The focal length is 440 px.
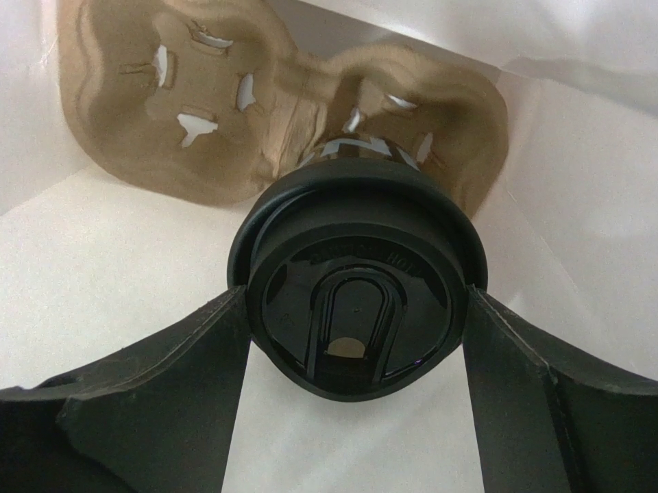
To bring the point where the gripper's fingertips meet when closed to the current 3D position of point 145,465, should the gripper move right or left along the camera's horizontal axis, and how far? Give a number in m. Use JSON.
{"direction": "left", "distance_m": 0.039}

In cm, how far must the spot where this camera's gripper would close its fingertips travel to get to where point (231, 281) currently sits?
4.1

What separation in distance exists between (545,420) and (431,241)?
0.059 m

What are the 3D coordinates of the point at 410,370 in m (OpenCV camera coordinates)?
(0.028, 0.042, 0.147)

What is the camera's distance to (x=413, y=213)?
5.11 inches

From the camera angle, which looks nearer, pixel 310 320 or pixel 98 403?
pixel 98 403

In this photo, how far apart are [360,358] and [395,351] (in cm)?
1.2

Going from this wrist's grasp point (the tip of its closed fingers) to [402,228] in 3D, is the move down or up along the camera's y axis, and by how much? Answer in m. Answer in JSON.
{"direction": "up", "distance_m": 0.022}

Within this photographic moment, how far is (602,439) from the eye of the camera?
0.058m

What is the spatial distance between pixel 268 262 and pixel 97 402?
0.228 feet

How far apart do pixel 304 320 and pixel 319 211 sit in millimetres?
36

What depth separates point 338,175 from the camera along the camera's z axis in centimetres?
13.1

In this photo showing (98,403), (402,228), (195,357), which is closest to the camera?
(98,403)

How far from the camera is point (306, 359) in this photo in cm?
14.7

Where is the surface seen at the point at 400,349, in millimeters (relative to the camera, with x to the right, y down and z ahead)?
(24, 34, 145)

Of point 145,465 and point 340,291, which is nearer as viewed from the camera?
point 145,465

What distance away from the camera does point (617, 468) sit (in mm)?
58

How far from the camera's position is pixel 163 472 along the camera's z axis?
0.085 m

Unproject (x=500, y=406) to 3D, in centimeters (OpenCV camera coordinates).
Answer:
(4.0, 3.7, 10.0)

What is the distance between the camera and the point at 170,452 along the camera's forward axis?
8.8 centimetres

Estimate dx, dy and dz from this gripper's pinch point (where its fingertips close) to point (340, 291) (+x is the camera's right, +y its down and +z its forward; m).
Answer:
(-0.004, -0.003, -0.016)

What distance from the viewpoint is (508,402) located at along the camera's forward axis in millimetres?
94

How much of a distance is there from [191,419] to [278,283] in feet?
0.155

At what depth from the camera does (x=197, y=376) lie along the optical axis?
10.2 centimetres

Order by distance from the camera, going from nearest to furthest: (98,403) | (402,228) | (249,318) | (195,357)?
(98,403) < (195,357) < (402,228) < (249,318)

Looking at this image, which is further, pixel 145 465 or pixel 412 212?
pixel 412 212

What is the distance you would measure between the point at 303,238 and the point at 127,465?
0.223 ft
